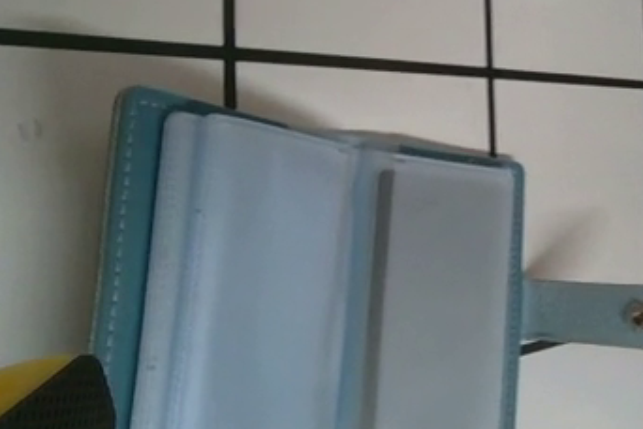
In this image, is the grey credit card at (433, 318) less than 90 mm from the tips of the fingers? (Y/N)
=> N
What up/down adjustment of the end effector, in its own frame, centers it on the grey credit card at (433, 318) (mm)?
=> 82 mm down
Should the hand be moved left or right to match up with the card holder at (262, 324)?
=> Left
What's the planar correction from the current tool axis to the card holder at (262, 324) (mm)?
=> 42 mm left / 52 mm down
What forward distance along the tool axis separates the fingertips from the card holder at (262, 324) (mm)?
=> 71 mm
